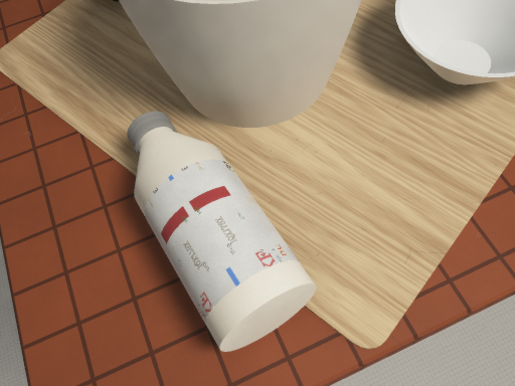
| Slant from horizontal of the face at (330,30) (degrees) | 80 |
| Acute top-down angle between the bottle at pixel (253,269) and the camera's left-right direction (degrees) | 58 |
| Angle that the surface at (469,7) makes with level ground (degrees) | 52 |
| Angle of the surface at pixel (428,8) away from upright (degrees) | 37 |
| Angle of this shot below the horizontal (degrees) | 61 |
